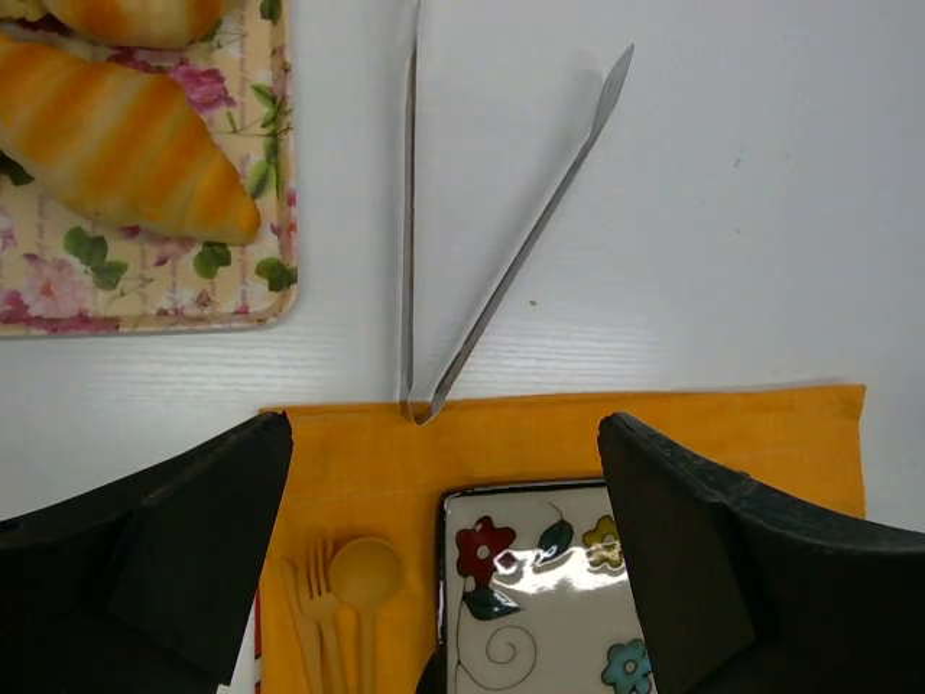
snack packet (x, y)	not found
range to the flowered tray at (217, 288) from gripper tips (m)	0.215
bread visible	yep
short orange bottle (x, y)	not visible
